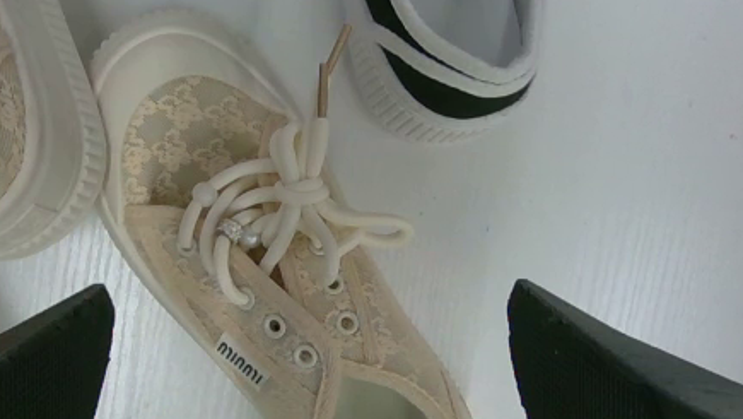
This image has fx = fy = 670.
1. Imagine arms parked at each side of the frame. Which arm, left or right, would need to stretch more to reach the beige shoe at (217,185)?
(A) right (B) left
A
2. Suppose I mirror this picture across its vertical axis. Would the beige shoe then appear on the left or right?
(A) right (B) left
A
